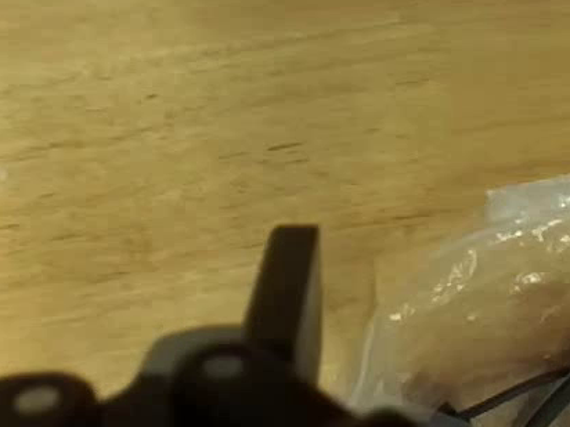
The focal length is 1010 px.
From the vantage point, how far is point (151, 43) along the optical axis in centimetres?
35.2

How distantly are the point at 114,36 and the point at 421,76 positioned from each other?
4.25 inches

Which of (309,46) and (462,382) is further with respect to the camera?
(462,382)

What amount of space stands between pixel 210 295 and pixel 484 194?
0.110m

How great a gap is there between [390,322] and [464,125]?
0.271ft

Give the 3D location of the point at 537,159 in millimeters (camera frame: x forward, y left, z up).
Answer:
(381, -97, 21)

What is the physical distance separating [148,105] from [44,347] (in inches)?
3.79

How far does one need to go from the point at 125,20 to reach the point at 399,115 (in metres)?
0.101

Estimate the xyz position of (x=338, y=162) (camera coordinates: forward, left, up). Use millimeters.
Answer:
(373, -20, 19)

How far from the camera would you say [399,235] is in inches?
15.15

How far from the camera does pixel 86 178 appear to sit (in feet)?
1.193

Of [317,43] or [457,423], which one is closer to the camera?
[317,43]

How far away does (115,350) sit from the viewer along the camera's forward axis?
385mm

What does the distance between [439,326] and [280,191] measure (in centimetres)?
8.5

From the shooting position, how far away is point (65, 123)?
0.357 meters

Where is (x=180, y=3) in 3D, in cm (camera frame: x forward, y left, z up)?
(34.9, 3.5, 7.1)

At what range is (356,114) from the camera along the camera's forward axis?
368 millimetres

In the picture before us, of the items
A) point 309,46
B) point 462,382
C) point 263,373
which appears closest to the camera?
point 263,373

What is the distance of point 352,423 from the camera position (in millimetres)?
98

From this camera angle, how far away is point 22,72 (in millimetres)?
351

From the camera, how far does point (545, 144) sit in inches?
14.96

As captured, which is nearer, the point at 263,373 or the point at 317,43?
the point at 263,373

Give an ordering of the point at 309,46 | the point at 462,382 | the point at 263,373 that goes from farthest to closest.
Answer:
the point at 462,382, the point at 309,46, the point at 263,373
